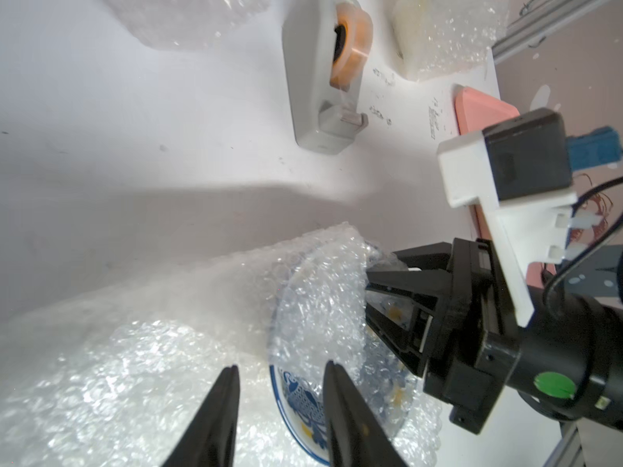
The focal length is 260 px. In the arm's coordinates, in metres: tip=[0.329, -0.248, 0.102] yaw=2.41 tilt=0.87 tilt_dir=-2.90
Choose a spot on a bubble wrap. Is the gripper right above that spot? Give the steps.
Bubble wrap: pixel (448, 32)
Spot straight below the gripper: (206, 340)
Offset right in the image ≈ 0.205 m
Offset up in the image ≈ 0.266 m
Image right, in the arm's axes = (cos(yaw), sin(yaw)) = (cos(2.41), sin(2.41)) = (-0.744, 0.668)
Image up, in the arm's axes = (-sin(yaw), cos(yaw)) = (-0.668, -0.744)
Move = offset right * image right + offset up * image up = 0.205 * (-0.744, 0.668) + 0.266 * (-0.668, -0.744) = (-0.330, -0.061) m
Goal = tip + move = (0.329, -0.248) + (-0.330, -0.061) = (-0.001, -0.309) m
Distance to move = sqrt((-0.330)^2 + (-0.061)^2) = 0.336 m
Lined up (within 0.02 m)? 0.336 >= 0.02, so no
